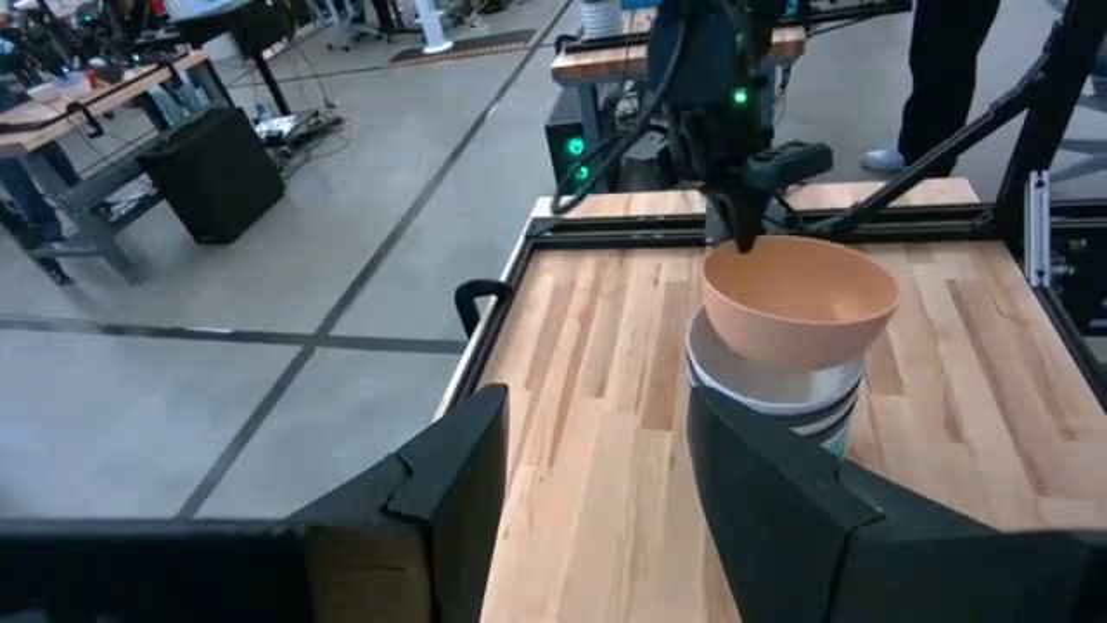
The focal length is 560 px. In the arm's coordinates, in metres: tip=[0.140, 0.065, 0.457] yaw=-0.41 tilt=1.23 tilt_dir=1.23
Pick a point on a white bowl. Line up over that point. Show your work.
White bowl: at (760, 374)
Where the gripper would land: below the picture
Error right in the picture ≈ 0.105 m
Error up in the picture ≈ 0.253 m
Picture right, in the arm's axes = (cos(yaw), sin(yaw)) = (cos(-0.41), sin(-0.41)) = (0.917, -0.399)
Picture up, in the arm's axes = (-sin(yaw), cos(yaw)) = (0.399, 0.917)
Move = error right × picture right + error up × picture up = 0.105 × (0.917, -0.399) + 0.253 × (0.399, 0.917) = (0.197, 0.190) m
New position = tip + move = (0.140, 0.065) + (0.197, 0.190) = (0.337, 0.255) m
Distance to move = √(0.197² + 0.190²) = 0.274 m
Lined up already (within 0.02 m)? 0.274 ≥ 0.02, so no
